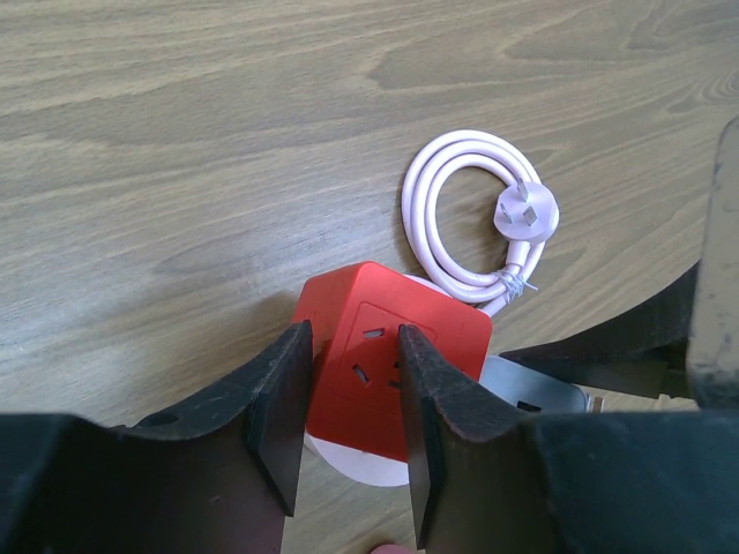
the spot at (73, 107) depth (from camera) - 19 cm
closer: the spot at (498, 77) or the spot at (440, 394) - The spot at (440, 394)
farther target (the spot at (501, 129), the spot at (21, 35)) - The spot at (501, 129)
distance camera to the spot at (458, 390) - 9 cm
